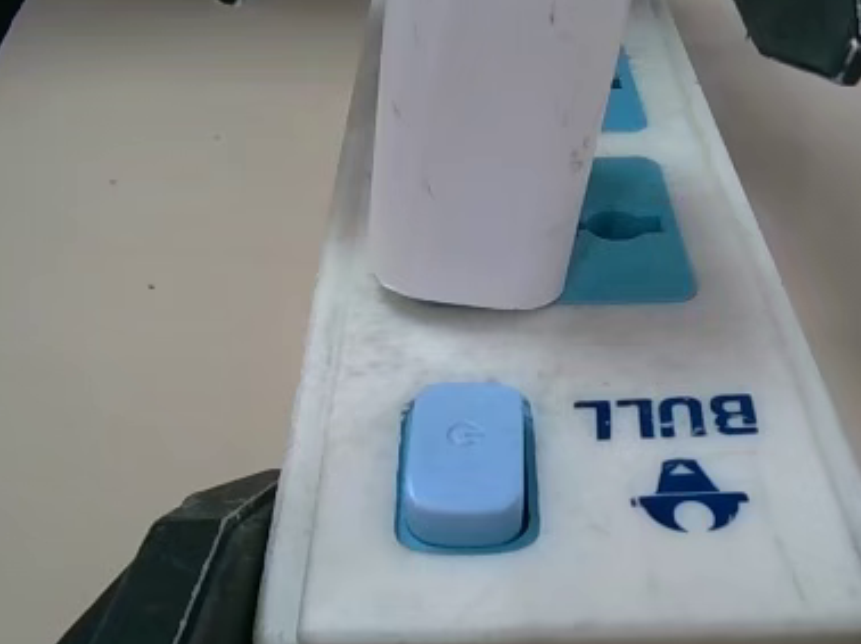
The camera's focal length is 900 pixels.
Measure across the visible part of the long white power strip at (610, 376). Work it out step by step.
Real size ≈ 5.6 cm
Edges: (281, 485), (793, 316)
Apparent size = √((793 - 281)² + (485 - 316)²) = 539 px
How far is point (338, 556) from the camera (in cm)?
7.6
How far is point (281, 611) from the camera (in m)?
0.072
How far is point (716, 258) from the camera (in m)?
0.103
